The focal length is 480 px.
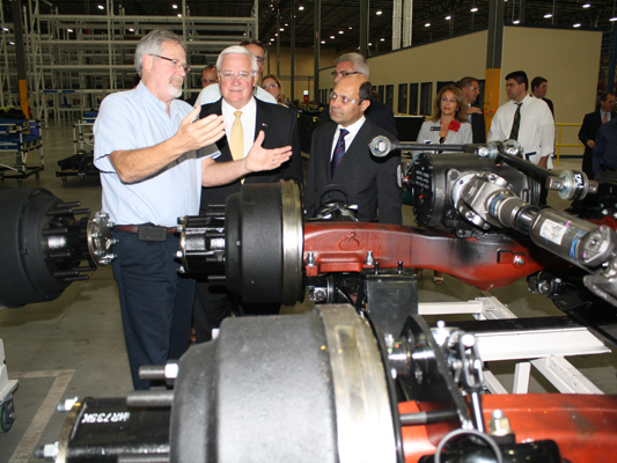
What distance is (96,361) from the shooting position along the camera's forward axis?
2.70 meters

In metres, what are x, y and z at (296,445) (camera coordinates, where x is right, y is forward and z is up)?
(-0.01, 0.50, -0.22)

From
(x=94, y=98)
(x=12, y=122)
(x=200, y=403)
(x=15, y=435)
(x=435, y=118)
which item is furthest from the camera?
(x=94, y=98)

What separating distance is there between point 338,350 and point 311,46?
37521 millimetres

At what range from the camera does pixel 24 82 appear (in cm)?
1231

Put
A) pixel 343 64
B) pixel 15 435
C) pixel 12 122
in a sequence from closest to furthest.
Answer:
pixel 15 435
pixel 343 64
pixel 12 122

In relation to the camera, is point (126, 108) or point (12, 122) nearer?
point (126, 108)

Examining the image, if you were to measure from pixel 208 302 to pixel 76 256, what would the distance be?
3.65 feet

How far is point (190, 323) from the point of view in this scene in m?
2.09

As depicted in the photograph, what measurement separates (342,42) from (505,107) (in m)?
31.3

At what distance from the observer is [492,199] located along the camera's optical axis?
111 centimetres

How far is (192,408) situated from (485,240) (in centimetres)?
112

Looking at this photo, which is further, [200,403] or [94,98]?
[94,98]

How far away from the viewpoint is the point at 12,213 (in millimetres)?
1249

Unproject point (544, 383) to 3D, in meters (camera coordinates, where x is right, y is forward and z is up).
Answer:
(1.26, 2.51, -0.81)

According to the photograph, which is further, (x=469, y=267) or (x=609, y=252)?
(x=469, y=267)

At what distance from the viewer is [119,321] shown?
10.7 feet

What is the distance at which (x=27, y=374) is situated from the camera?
2.57 meters

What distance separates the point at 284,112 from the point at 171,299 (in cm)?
110

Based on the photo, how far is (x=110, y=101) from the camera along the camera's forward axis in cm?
168

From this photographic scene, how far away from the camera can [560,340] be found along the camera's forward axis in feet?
4.88

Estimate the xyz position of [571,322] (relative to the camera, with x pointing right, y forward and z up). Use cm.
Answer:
(81, 144, -28)

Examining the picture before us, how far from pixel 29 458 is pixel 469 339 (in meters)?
2.00
